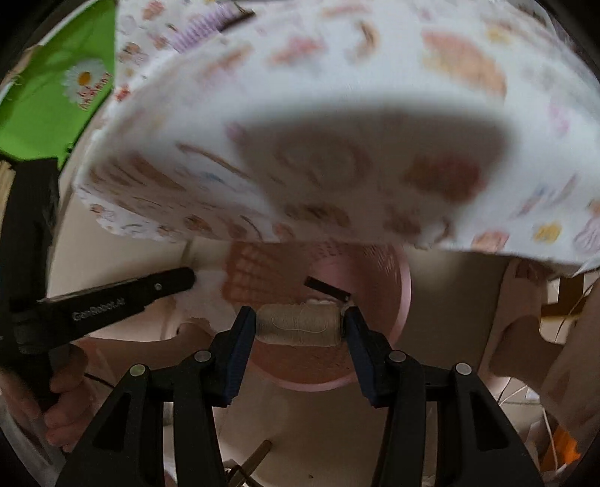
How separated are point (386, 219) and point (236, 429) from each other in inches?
24.86

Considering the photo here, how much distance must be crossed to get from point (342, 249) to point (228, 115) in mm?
389

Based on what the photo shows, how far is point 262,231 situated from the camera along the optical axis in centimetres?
21.9

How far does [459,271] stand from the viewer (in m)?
0.37

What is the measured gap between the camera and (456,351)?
0.33m

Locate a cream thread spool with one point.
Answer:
(298, 327)

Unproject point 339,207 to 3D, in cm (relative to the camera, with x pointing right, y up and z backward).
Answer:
(1.9, 2.1, -10.8)

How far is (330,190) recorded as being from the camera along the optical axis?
0.307ft

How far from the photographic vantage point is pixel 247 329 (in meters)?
0.10

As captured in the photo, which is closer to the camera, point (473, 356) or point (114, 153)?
point (114, 153)

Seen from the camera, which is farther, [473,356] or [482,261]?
[482,261]

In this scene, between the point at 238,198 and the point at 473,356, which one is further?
the point at 473,356

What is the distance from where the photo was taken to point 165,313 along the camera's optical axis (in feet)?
1.81

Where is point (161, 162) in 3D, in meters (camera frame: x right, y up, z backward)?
(-0.075, 0.049, -0.101)

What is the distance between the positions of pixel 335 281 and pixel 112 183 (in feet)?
1.33

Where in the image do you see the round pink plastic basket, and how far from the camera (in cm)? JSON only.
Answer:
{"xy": [403, 300], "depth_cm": 21.4}

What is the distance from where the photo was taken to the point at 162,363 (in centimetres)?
34.7

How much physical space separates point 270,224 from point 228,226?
0.172ft

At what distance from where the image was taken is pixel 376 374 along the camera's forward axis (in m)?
0.07
